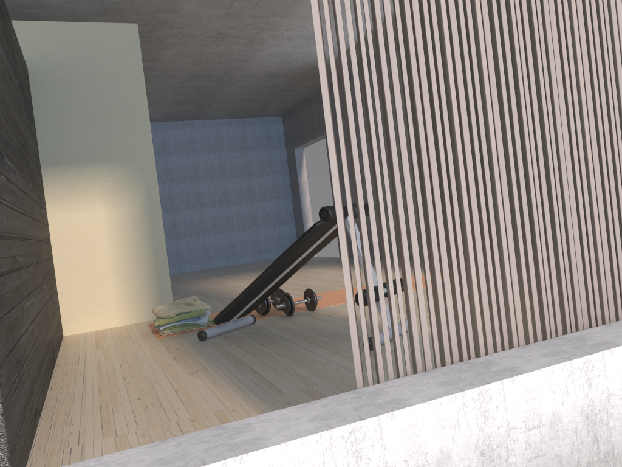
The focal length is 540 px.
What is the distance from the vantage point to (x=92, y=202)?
441cm

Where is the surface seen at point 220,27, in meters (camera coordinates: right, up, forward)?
(-0.94, 2.12, 5.57)

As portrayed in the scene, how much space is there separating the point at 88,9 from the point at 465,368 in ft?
15.5

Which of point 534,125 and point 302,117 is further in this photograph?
point 302,117

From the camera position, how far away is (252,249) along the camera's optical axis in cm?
1036

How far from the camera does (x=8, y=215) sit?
212 cm

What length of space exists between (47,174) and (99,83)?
86cm

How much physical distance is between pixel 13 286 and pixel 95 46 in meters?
3.08

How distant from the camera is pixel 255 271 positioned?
8.23 metres

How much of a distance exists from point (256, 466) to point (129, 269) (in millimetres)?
3752

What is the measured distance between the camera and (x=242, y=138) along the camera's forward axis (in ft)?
33.9

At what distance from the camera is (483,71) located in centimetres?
153

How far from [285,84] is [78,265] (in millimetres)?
4806

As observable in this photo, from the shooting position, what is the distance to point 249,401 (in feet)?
7.04

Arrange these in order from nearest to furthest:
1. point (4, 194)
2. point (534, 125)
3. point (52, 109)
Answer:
point (534, 125) → point (4, 194) → point (52, 109)

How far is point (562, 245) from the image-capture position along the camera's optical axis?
163 centimetres

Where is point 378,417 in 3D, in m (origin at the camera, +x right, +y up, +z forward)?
(0.14, -0.39, 1.14)

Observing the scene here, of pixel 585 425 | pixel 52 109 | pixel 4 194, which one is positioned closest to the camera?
pixel 585 425

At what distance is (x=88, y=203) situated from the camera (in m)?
4.40

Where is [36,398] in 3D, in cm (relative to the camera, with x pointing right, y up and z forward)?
(-113, -68, 221)

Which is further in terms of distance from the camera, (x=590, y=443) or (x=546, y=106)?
(x=546, y=106)

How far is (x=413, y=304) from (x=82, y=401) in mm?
1737
